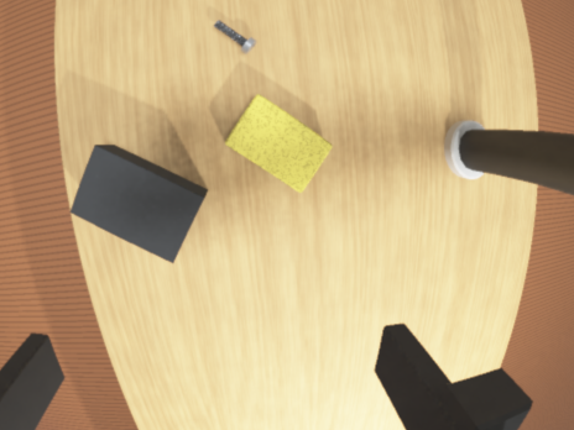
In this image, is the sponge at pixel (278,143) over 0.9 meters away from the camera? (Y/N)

N

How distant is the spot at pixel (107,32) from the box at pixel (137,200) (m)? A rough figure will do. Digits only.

0.24

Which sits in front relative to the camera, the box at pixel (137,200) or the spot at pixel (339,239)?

box at pixel (137,200)

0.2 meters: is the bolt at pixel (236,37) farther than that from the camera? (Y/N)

Y

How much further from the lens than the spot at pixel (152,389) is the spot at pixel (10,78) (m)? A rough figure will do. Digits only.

0.33

